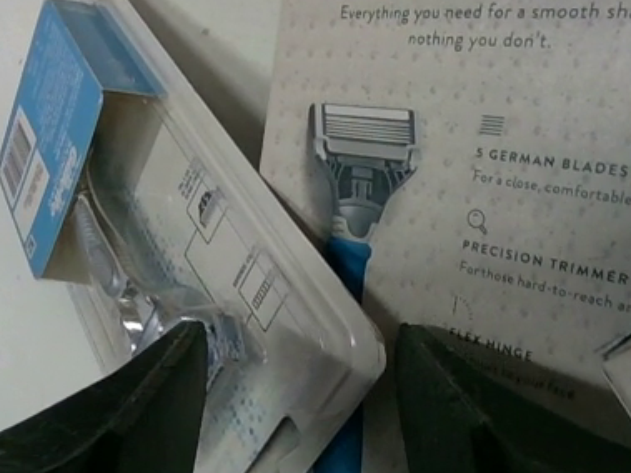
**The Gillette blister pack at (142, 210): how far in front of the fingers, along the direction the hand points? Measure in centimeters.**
~6.1 cm

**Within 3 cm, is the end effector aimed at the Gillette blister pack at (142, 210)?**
no

